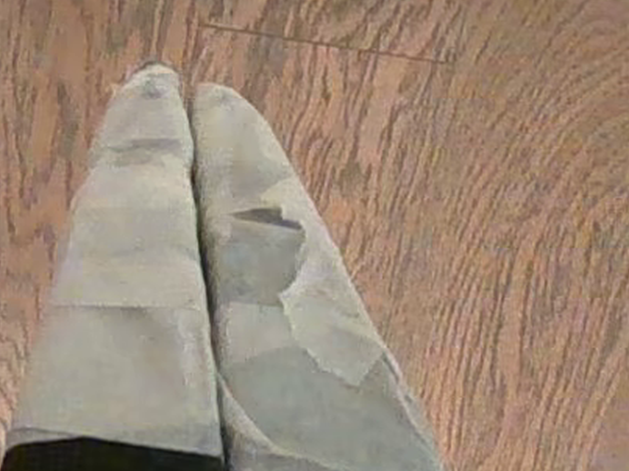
Q1. what depth is pixel (553, 275) at
Tell me briefly.
A1. The estimated depth of pixel (553, 275) from the camera is 59.9 centimetres.

Q2. Which is the more distant of pixel (21, 170) and pixel (540, 449)? Tell me briefly.
A2. Of pixel (21, 170) and pixel (540, 449), the more remote from the camera is pixel (540, 449).

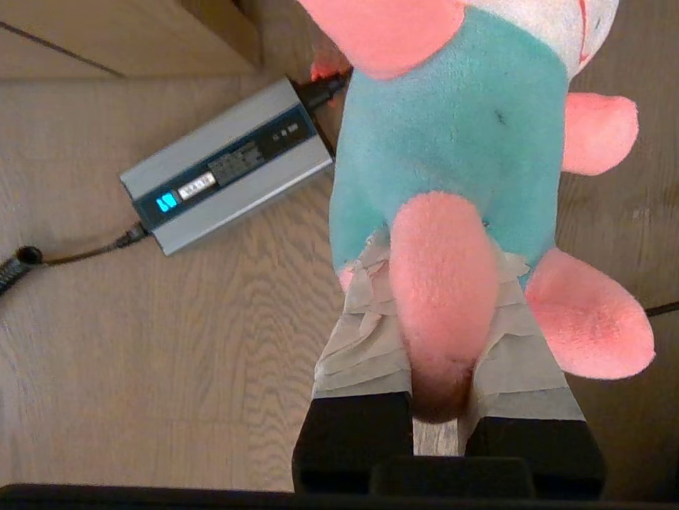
Q3. what depth is the adapter at (225, 163) at
Tell me briefly.
A3. The estimated depth of the adapter at (225, 163) from the camera is 51.9 centimetres.

Q4. Which is the more distant of pixel (166, 418) and pixel (673, 282)? Tell me briefly.
A4. Of pixel (166, 418) and pixel (673, 282), the more remote from the camera is pixel (166, 418).

